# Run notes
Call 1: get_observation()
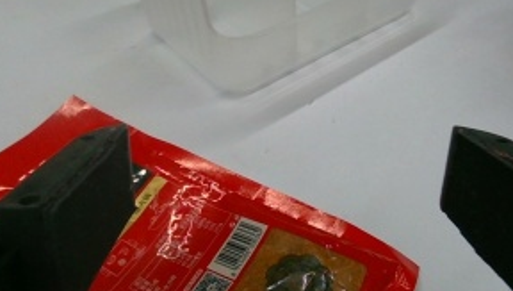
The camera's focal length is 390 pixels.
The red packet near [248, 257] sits 17.9 cm from the camera.
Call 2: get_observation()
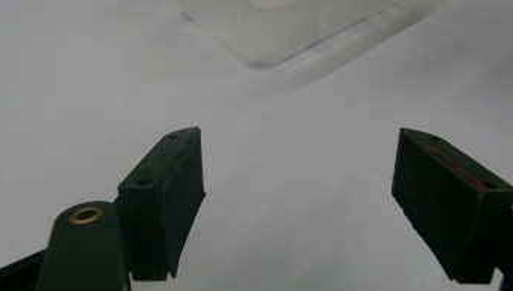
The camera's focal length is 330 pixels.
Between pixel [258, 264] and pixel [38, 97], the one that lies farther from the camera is pixel [38, 97].
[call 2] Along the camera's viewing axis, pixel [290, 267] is 15.4 cm out.
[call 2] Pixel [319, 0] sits 22.9 cm from the camera.
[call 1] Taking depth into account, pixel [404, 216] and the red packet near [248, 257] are 8.7 cm apart.
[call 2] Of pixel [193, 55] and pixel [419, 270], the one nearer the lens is pixel [419, 270].
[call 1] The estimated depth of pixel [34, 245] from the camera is 6.3 cm.
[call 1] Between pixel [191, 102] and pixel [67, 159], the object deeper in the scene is pixel [191, 102].
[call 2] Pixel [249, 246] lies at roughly 16.0 cm from the camera.
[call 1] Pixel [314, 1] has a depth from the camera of 32.9 cm.
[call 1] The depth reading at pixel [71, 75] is 28.4 cm.
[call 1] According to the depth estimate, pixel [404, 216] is 20.6 cm from the camera.
